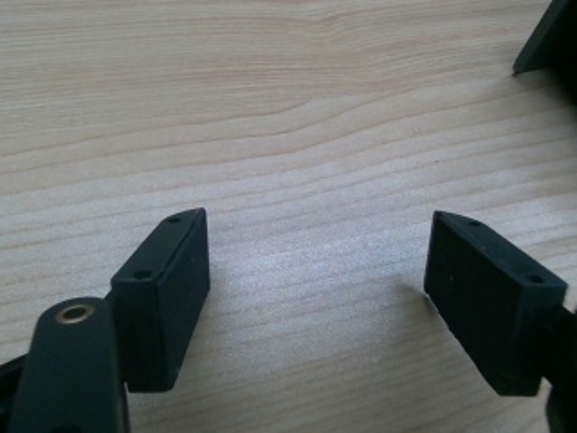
What's the distance from my viewpoint to point (256, 237), in centimeters?

Roughly 12.0cm.

What's the distance from my viewpoint to point (348, 134), in centimeters?

Roughly 14.2cm.

What's the distance from my viewpoint to point (282, 285), in centimeters?

Roughly 11.3cm.

